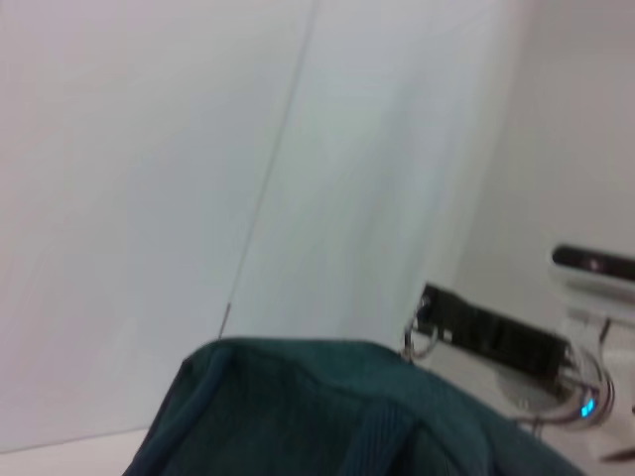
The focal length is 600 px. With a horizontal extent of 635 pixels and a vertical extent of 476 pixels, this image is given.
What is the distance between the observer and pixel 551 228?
1.59m

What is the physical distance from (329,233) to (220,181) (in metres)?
0.29

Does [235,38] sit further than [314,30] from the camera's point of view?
No

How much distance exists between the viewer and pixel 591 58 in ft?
5.30

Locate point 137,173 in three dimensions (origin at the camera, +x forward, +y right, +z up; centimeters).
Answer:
(53.6, -15.3, 6.0)

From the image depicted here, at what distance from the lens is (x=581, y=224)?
61.48 inches

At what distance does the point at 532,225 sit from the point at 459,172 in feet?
1.11

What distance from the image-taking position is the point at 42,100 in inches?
17.33

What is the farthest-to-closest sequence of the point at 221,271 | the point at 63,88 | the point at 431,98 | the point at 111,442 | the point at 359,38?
the point at 431,98 > the point at 359,38 > the point at 221,271 > the point at 111,442 > the point at 63,88

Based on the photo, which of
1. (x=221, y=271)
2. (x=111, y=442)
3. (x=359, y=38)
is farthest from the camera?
(x=359, y=38)

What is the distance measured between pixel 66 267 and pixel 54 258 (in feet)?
0.05

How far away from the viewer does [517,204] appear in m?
1.63

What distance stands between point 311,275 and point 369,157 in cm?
21.7

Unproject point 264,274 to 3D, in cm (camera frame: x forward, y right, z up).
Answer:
(76.7, -6.0, -4.3)

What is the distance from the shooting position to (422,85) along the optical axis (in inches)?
41.92

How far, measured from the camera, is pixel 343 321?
40.86 inches

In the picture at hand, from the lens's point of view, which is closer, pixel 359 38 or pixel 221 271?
pixel 221 271

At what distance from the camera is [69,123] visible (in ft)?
1.52

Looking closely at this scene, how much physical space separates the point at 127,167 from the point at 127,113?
46mm

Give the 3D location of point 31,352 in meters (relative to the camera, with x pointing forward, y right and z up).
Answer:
(0.491, -0.225, -0.090)

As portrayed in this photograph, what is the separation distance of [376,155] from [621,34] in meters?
1.03

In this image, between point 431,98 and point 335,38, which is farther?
point 431,98

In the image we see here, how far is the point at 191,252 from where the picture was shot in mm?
630
